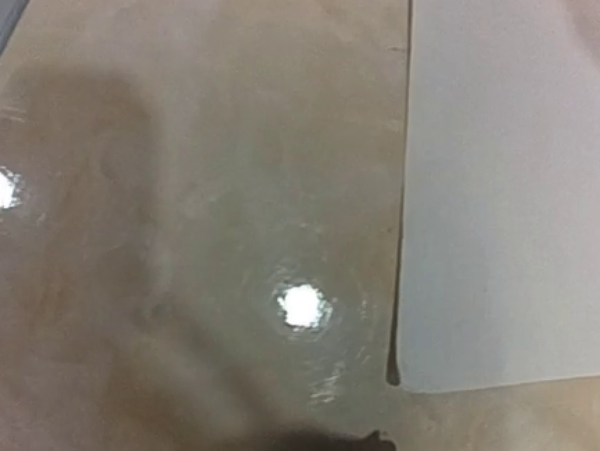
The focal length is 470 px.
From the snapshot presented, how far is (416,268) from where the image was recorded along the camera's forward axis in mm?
103

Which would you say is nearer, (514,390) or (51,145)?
(51,145)

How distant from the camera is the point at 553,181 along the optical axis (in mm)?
113

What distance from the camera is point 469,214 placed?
4.20 inches

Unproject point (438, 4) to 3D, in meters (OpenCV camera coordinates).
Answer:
(0.034, -0.057, 0.108)

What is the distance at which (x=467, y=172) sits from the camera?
10.7 cm

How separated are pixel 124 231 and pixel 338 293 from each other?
0.152ft

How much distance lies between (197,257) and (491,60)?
3.42 inches

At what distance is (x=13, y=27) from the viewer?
0.086 meters

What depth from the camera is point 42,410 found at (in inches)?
3.31

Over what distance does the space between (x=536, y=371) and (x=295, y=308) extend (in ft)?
0.223

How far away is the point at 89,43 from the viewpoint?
9.0 cm

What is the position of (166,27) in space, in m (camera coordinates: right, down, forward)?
(-0.029, -0.043, 0.094)

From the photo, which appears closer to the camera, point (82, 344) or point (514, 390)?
point (82, 344)

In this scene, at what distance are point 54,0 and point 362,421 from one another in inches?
4.60

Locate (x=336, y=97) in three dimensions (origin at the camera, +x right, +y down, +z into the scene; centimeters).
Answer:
(0.8, -2.8, 10.1)

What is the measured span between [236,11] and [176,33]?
0.014m

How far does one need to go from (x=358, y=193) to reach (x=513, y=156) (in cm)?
4.4

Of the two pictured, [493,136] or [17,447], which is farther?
[493,136]

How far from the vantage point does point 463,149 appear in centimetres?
10.7

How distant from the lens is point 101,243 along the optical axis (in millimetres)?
89
